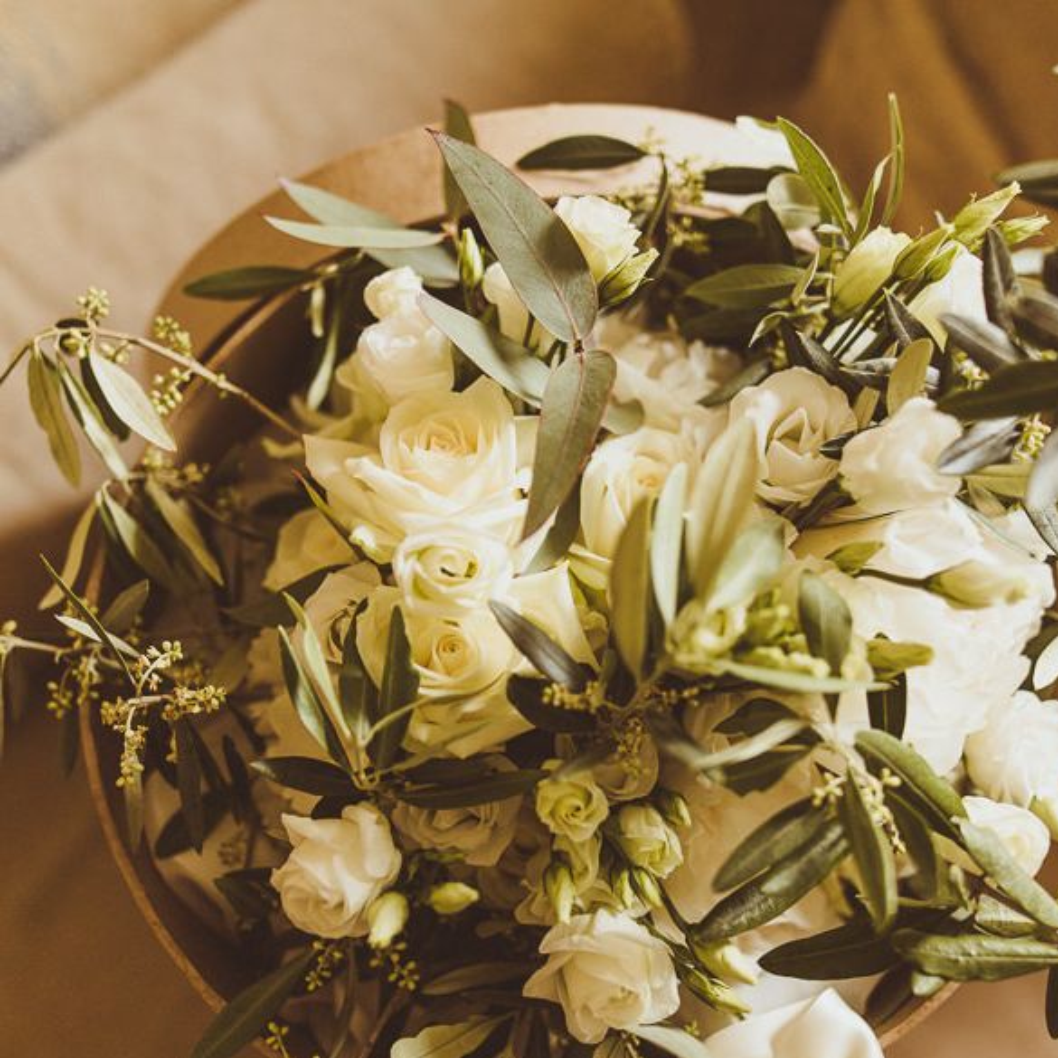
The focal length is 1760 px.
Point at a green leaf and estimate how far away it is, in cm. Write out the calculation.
Position in the image: (527, 241)
Opposite edges: (440, 131), (588, 333)
Size in pixels = sqrt((588 - 440)^2 + (333 - 131)^2) = 250 px
Actual size: about 6.5 cm
Depth = focal length * actual size / size in pixels = 1760 * 6.5 / 250 = 45.8 cm
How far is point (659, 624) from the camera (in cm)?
41.8
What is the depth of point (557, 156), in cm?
55.2
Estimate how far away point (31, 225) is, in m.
0.670
